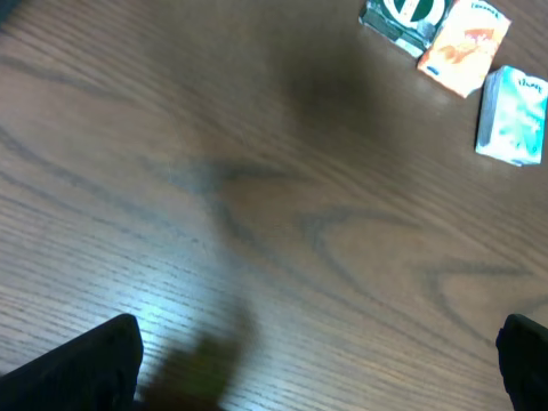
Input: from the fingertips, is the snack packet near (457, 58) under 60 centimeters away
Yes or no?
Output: Yes.
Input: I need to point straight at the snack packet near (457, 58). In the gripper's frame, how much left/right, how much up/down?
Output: Right: 11.5 centimeters and up: 4.8 centimeters.
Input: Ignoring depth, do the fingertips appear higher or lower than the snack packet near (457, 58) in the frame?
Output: Lower.
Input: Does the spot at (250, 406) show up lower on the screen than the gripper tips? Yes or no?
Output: Yes.
